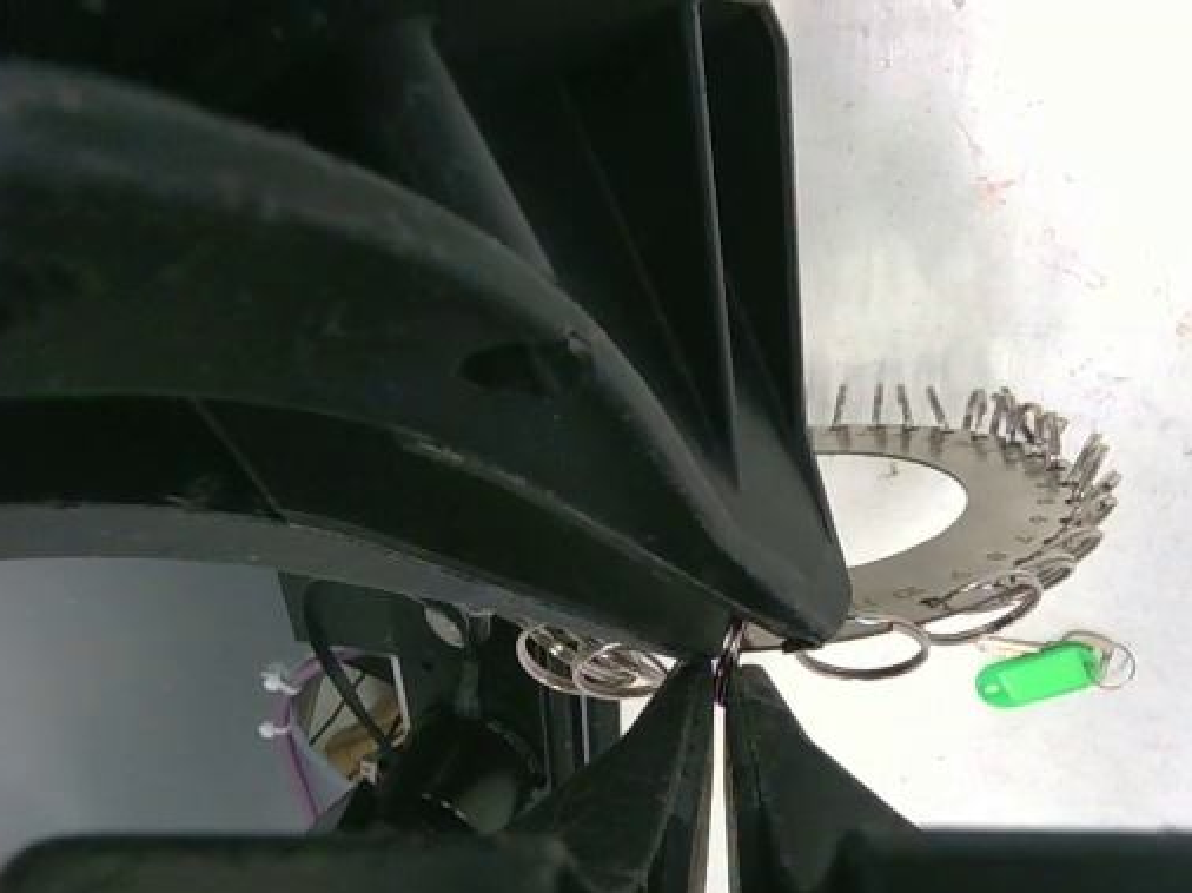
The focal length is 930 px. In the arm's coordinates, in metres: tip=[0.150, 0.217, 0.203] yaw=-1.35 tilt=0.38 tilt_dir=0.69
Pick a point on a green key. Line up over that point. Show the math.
Green key: pixel (1063, 670)
Where the gripper would land: (829, 327)
Error right in the image ≈ 0.100 m
Error up in the image ≈ -0.129 m
Image right, in the arm's axes = (cos(yaw), sin(yaw)) = (cos(-1.35), sin(-1.35)) = (0.219, -0.976)
Image up, in the arm's axes = (-sin(yaw), cos(yaw)) = (0.976, 0.219)
Move = error right × image right + error up × image up = 0.100 × (0.219, -0.976) + (-0.129) × (0.976, 0.219) = (-0.104, -0.126) m
Goal = tip + move = (0.150, 0.217) + (-0.104, -0.126) = (0.046, 0.091) m
Length of the move = √((-0.104)² + (-0.126)²) = 0.163 m
Lined up before the move (within 0.02 m)? 0.163 ≥ 0.02, so no
